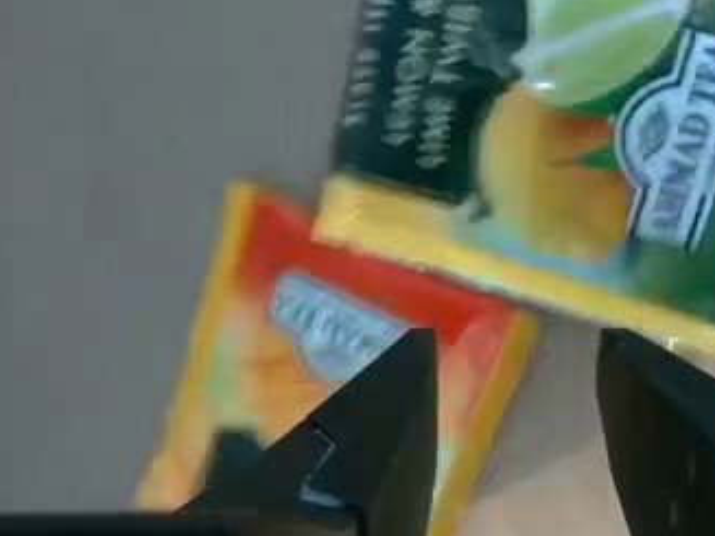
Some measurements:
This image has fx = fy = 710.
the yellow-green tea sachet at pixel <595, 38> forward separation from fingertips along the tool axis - 0.024 m.
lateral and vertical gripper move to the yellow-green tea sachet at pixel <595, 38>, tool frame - 0.011 m to the right, then 0.047 m up.
